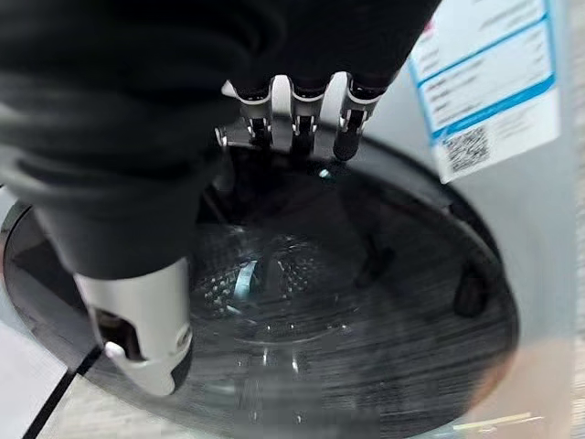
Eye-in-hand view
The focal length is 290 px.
Between the spot at <364, 296> and the spot at <451, 294>, what's the distance (inches)? 2.3
Which would the camera see as farther away: the spot at <364, 296> or the spot at <62, 22>? spot at <364, 296>
Depth of the spot at <402, 136> from the viewer (inches)? 7.0
Work out how far the spot at <451, 294> is from the camera's viewpoint. [inches] 7.9
Camera distance of the spot at <484, 275> (inches)? 7.6
How far apart, point to point, are the spot at <110, 258> and the spot at <479, 339> (inches)? 10.3
